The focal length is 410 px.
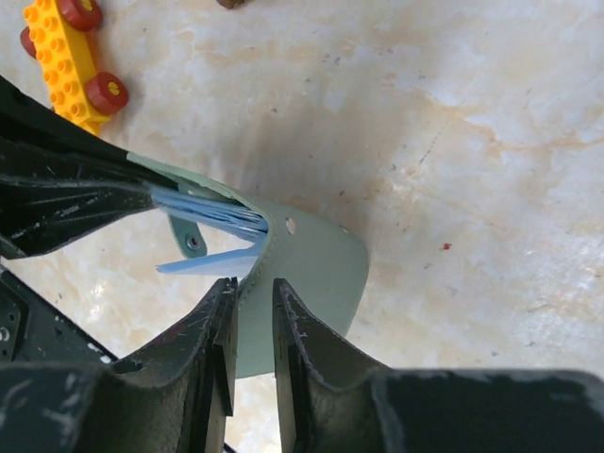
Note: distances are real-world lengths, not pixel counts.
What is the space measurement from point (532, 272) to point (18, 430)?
222 millimetres

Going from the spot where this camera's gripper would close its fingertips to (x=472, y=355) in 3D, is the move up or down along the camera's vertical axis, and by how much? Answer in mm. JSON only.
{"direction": "down", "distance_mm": 46}

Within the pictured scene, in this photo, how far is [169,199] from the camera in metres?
0.19

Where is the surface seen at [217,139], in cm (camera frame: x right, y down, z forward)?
(-5.5, -5.7, 26.2)

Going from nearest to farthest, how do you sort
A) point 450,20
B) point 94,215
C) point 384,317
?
point 94,215 < point 450,20 < point 384,317

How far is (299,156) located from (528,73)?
0.12 metres

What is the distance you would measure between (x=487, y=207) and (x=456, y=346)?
75mm

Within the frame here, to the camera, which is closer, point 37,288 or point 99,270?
point 99,270

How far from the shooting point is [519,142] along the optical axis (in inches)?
8.00

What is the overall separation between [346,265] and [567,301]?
0.10 meters

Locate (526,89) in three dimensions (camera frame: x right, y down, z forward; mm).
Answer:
(104, -64, 200)

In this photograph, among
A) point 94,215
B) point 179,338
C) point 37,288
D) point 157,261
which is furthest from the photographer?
point 37,288

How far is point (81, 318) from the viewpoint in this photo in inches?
12.95

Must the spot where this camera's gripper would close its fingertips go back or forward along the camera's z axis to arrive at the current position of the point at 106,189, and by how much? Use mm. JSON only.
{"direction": "forward", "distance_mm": 25}

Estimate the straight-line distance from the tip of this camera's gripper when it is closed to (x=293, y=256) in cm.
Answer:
5.5

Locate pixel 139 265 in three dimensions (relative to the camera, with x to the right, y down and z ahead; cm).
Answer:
(-12.4, 3.0, 29.9)

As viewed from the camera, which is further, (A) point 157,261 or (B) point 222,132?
(A) point 157,261

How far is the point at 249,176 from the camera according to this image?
25.7 centimetres

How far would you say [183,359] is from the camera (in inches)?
2.94

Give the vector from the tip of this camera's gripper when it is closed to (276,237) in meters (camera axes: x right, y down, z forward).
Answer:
(0.006, -0.017, 0.041)

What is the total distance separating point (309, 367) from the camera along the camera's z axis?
0.231 ft

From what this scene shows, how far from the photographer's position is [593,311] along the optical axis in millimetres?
200

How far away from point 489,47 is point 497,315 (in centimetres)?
13.1

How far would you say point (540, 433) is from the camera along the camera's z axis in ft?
0.11

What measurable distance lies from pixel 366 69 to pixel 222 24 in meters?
0.10

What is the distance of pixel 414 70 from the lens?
216 millimetres

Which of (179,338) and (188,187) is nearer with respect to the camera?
(179,338)
